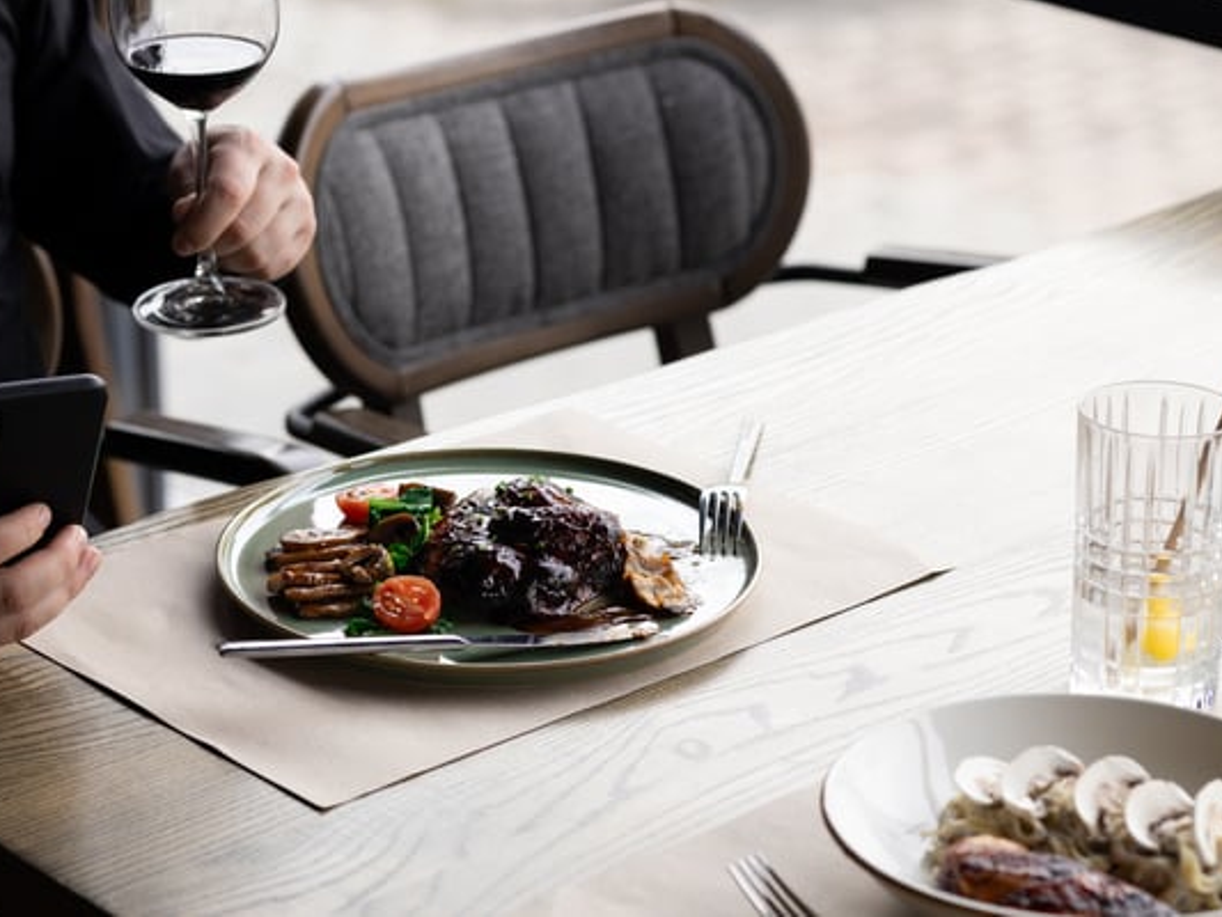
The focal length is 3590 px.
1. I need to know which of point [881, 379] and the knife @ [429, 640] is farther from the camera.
Point [881, 379].
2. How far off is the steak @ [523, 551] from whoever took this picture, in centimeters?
172.0 cm.
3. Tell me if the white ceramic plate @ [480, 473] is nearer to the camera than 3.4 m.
Yes.
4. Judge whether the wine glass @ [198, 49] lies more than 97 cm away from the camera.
Yes.
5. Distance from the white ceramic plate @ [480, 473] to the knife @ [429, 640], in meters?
0.223 m.
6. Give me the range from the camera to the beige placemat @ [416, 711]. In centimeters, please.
164.3 cm.
